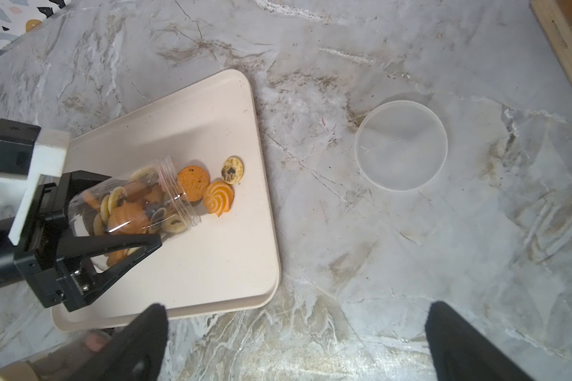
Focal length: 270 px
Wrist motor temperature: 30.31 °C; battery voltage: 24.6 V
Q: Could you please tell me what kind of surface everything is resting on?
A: Everything rests on a grey, marble-patterned surface with brownish veins.
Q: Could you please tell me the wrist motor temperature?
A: The wrist motor temperature is 30.31 °C.
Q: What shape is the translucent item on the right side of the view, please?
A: The translucent item is round when seen from above.
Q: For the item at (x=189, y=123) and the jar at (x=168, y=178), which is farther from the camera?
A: The item at (x=189, y=123), I'd say.
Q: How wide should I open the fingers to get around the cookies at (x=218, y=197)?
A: 35 millimetres, roughly.
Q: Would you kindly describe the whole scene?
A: A black gripper is holding a clear jar of cookies on its side over a pale tray, with a few cookies at the jar's open mouth. To the right, a round translucent item sits on a marble-patterned surface. Two dark, blurry shapes are at the bottom of the view.
